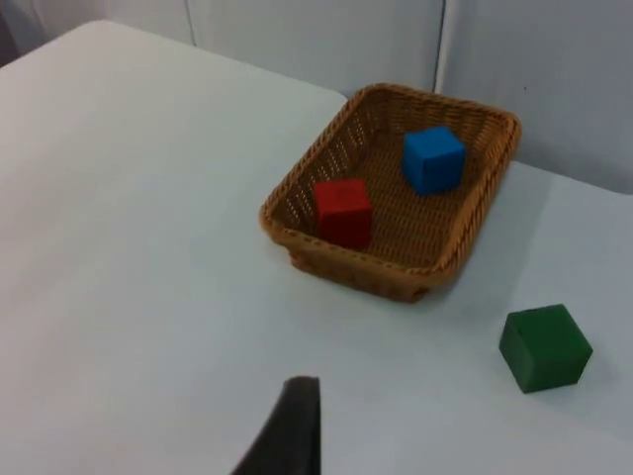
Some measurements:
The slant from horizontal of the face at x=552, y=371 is 89°.
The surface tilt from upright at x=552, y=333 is 89°.
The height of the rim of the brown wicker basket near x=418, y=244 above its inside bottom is 5.6 cm.
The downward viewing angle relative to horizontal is 44°.
